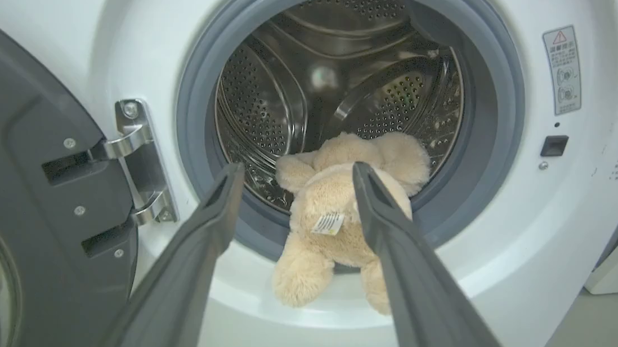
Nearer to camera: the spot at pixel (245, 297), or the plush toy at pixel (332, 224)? plush toy at pixel (332, 224)
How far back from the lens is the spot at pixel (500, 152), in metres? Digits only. 0.271
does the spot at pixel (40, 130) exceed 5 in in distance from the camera Yes.
